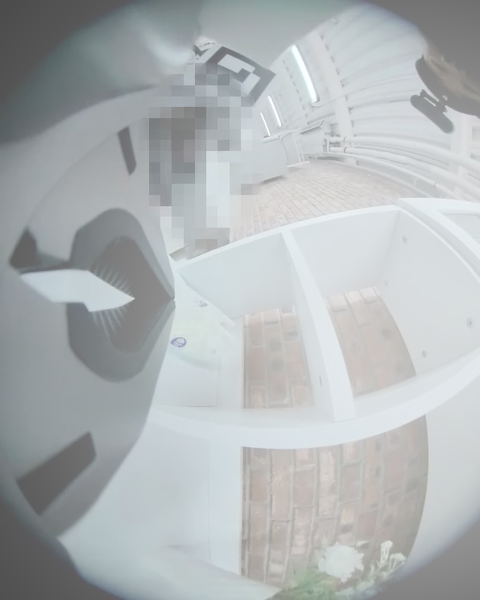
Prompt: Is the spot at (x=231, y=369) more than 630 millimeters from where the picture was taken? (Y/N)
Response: N.

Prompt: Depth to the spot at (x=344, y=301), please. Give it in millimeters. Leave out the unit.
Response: 417

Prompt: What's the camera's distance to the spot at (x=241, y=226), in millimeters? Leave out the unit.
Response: 1043

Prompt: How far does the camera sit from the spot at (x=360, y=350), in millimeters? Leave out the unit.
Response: 318

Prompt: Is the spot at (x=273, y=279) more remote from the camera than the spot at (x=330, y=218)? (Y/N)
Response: Y.

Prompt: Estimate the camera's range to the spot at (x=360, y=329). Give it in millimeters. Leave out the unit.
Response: 348

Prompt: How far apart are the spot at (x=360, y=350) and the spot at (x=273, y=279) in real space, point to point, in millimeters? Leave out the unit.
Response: 322

